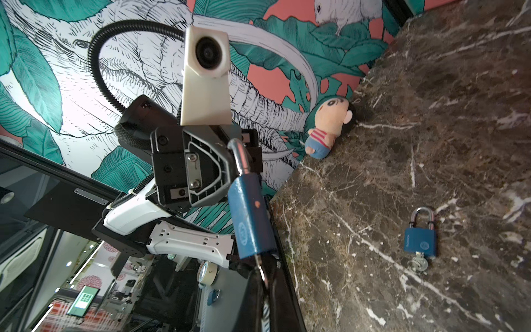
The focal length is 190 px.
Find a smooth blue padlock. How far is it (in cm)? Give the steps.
Location: (419, 238)
Opposite edges: (420, 207), (420, 252)
Size in the image = 252 - 207 = 45 px
True size ~ 7.1 cm
Depth = focal length * true size / size in the image = 190 * 7.1 / 45 = 30.0 cm
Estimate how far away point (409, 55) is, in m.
0.483
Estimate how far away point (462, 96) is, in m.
0.332
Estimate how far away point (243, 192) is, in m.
0.088
